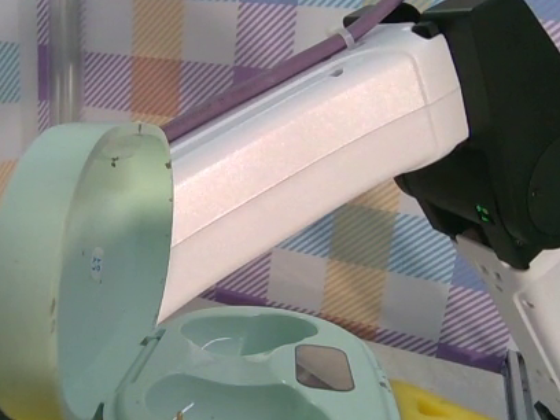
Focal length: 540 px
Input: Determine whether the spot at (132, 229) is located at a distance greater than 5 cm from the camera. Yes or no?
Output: yes
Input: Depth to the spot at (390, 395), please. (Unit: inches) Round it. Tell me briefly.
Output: In this image, the depth of the spot at (390, 395) is roughly 3 in.
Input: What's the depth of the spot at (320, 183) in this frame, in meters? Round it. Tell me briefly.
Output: The spot at (320, 183) has a depth from the camera of 0.21 m.
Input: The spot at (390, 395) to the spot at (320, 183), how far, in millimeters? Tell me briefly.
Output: distance from the spot at (390, 395) to the spot at (320, 183) is roughly 142 mm
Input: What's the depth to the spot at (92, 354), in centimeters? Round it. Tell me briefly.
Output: The distance between the lens and the spot at (92, 354) is 7 cm.
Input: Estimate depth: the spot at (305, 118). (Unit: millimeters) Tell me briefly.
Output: Looking through the camera, the spot at (305, 118) is about 202 mm away.
